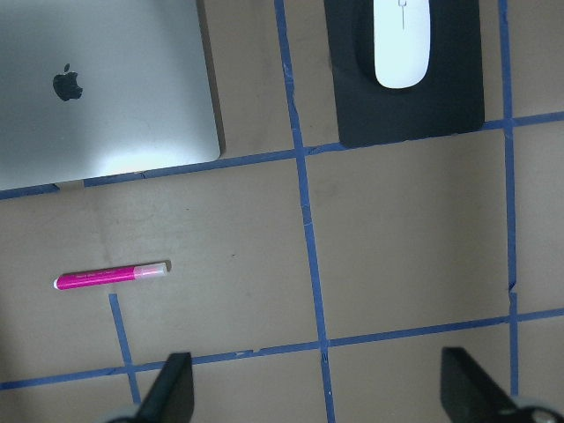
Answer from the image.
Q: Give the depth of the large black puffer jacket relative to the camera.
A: I can't find the large black puffer jacket in this picture.
Q: At which pixel can you see the mouse, and how far away, in centimetres?
A: (402, 44), 41.9 cm
